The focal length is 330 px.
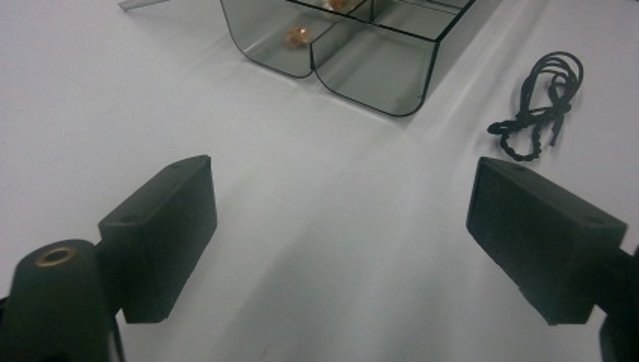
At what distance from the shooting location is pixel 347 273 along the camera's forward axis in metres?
0.116

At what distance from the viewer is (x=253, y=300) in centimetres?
11.2

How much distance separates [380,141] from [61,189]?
0.485ft

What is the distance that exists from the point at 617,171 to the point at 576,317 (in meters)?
0.110

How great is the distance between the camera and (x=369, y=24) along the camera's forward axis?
131mm

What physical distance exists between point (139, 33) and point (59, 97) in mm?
72

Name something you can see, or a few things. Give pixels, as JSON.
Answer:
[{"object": "coiled black cord", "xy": [537, 122]}]

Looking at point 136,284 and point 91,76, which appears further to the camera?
point 91,76

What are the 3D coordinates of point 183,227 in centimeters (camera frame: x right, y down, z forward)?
(-3.0, 1.0, 7.3)

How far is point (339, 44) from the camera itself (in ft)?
0.495

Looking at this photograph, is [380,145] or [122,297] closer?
[122,297]

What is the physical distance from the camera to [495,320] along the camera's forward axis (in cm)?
10.3

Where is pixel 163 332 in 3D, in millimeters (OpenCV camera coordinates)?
(-51, 50, 107)

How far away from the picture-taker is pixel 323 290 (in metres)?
0.113

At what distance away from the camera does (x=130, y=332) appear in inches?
4.23

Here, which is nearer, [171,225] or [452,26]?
[171,225]

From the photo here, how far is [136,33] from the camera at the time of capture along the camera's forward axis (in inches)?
9.06

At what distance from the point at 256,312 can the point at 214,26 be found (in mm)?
202
